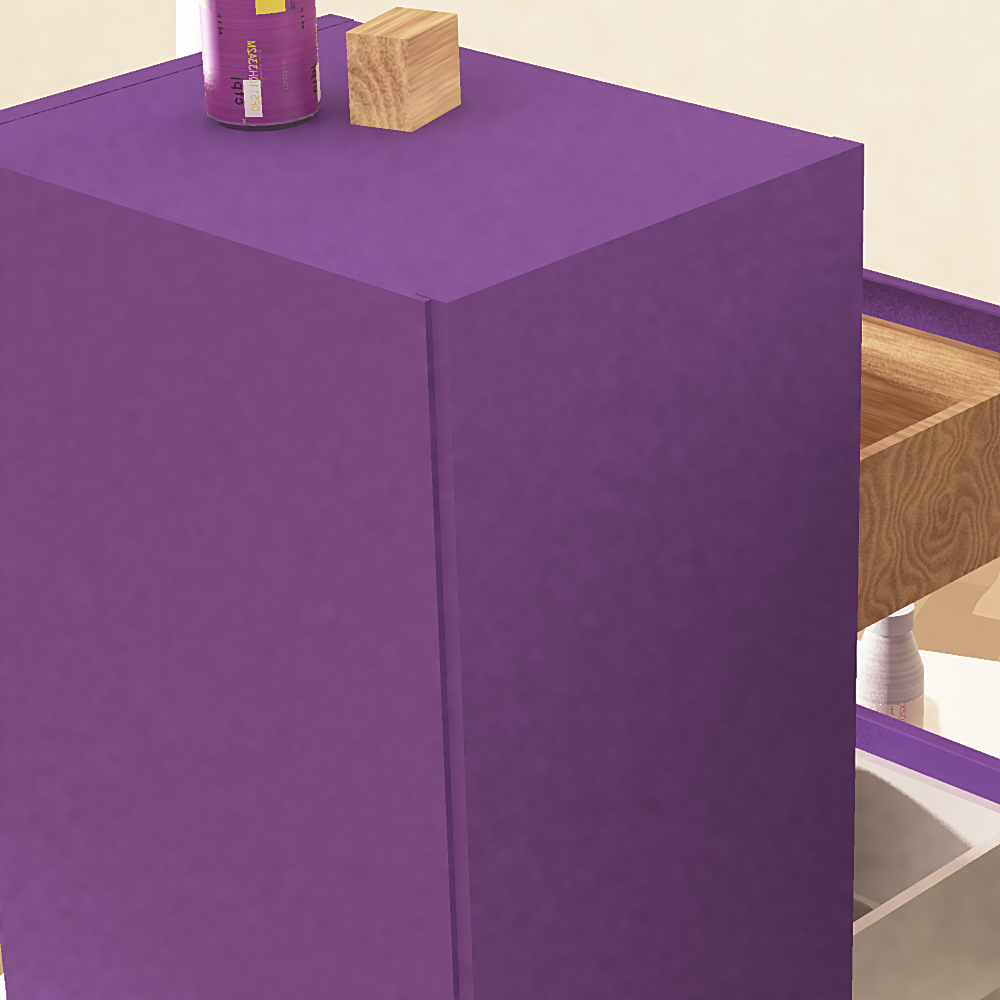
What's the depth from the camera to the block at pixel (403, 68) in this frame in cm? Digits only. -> 149
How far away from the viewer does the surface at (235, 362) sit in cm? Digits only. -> 140
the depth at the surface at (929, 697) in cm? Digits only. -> 216
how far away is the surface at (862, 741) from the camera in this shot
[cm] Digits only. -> 186
